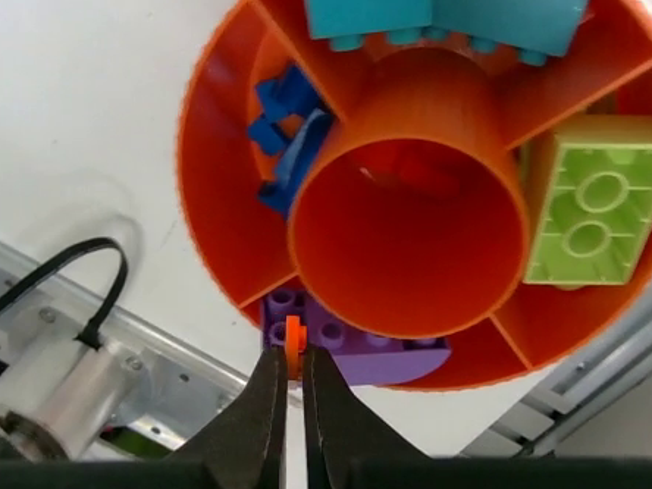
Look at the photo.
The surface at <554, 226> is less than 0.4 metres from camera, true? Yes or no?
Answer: yes
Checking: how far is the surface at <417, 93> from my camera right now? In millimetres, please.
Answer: 166
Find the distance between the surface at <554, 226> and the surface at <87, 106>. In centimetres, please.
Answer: 22.2
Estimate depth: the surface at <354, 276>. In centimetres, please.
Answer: 17.4
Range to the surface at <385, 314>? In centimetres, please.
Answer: 16.7
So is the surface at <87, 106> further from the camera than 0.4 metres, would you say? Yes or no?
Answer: no
